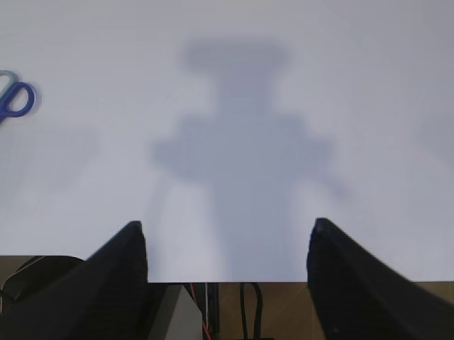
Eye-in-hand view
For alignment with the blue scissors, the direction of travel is left.
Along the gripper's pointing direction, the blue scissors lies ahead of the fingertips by 9.1 inches.
